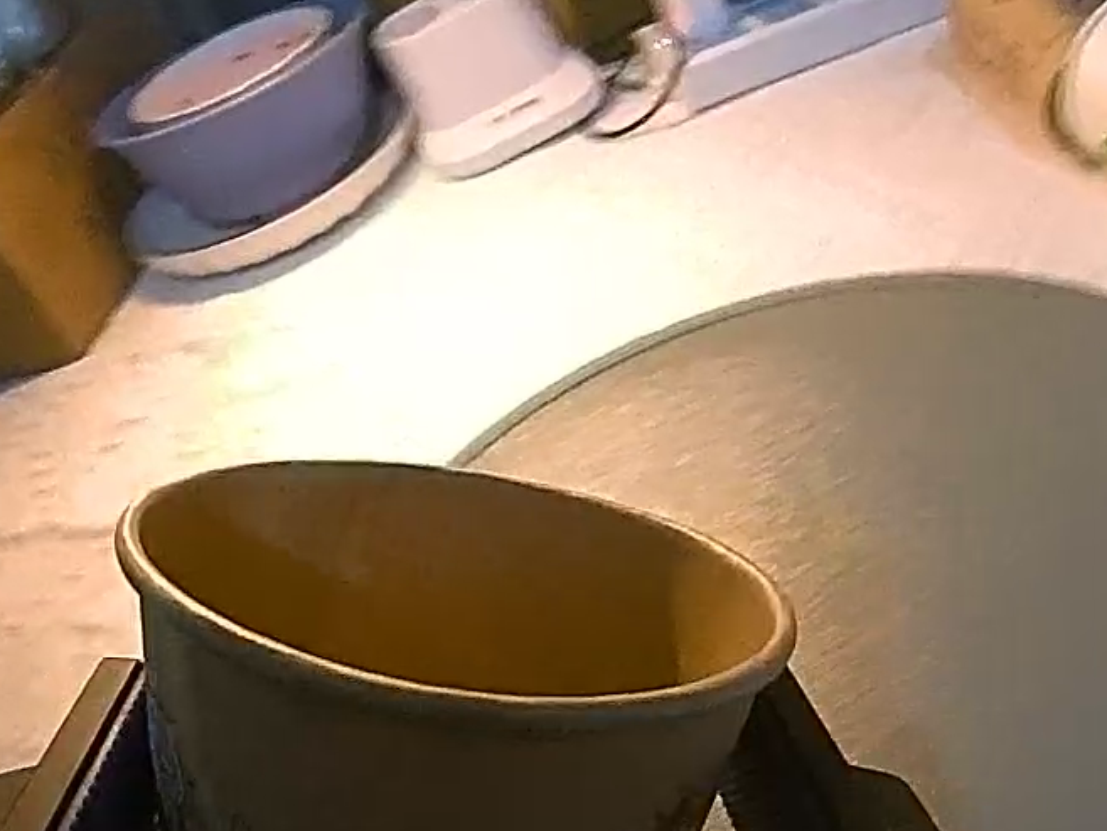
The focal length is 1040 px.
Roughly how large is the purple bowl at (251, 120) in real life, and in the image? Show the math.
Physical size ≈ 13.6 cm
Edge pixels: (142, 177), (368, 64)
Size in pixels = sqrt((368 - 142)^2 + (177 - 64)^2) = 253 px
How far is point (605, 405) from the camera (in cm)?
35.5
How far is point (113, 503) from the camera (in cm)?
43.1
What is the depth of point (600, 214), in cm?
45.8
